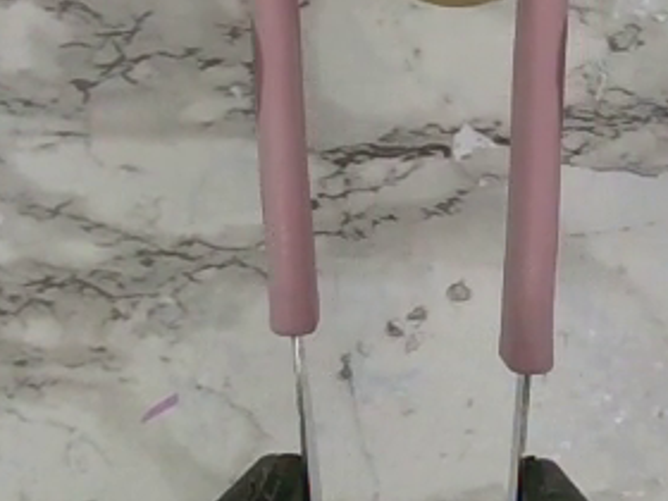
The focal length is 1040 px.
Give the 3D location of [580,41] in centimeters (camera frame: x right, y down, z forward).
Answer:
(5.8, -4.9, 24.3)

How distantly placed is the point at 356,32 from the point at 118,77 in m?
0.058

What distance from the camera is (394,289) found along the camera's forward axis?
0.860 feet

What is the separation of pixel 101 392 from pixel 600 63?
0.498ft

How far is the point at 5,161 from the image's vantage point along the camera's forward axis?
0.877 feet

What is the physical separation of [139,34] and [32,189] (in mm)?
47

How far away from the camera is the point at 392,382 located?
268 mm

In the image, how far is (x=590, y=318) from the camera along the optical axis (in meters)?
0.257

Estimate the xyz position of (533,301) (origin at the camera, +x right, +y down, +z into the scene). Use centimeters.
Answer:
(2.8, 0.7, 14.2)

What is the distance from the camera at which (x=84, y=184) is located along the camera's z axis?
266 mm

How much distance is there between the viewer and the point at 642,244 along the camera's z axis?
0.825 feet

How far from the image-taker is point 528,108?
0.146 m

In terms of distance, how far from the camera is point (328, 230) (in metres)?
0.261

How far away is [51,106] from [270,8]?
134 millimetres

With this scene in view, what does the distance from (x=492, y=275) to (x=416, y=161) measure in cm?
3.4

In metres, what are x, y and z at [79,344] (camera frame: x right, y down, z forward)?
(-0.065, 0.025, 0.276)

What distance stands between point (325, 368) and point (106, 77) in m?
0.089

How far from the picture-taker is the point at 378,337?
265 mm
